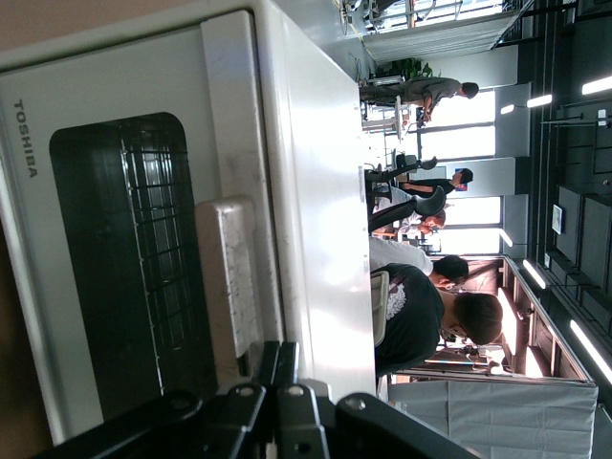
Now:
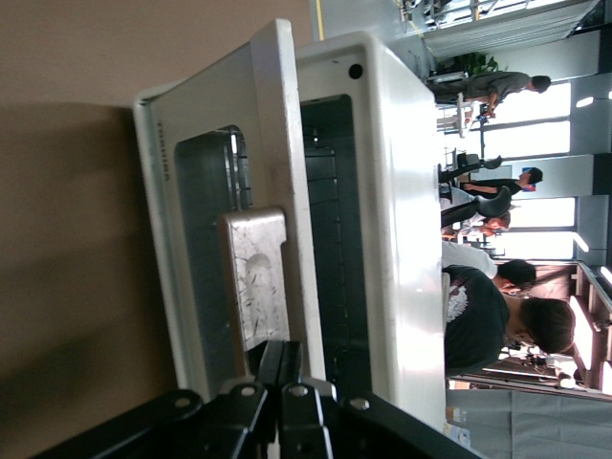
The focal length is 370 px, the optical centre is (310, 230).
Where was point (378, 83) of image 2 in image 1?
[270, 56]
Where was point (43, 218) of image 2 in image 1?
out of view
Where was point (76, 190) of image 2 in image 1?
out of view
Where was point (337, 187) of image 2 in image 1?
hidden
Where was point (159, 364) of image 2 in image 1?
[29, 405]
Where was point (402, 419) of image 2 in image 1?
on the gripper
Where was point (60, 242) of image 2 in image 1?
out of view
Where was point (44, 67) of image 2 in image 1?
out of view
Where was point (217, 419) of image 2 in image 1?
on the gripper
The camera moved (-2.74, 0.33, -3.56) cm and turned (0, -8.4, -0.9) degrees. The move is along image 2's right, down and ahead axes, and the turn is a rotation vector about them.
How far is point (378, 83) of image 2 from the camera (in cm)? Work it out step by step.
In image 1: (270, 56)
Lens distortion: small
Without the rotation = (270, 56) rotated by (0, 8.4, 0.9) degrees = (327, 57)
Disparity in x = 327 − 378 = -51 px
Pixels from centre = 327 − 310 = 17 px
Depth = (focal length × move right − pixels from centre × move ahead) / disparity = (370 × (-2.74) − 17 × (-3.56)) / (-51) = (-1013.8 − (-60.52)) / (-51) = -953.28 / (-51) = 18.7 cm
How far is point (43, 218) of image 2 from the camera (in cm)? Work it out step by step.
In image 1: out of view, so can't triangulate
Depth by eye ≈ 23.3 cm
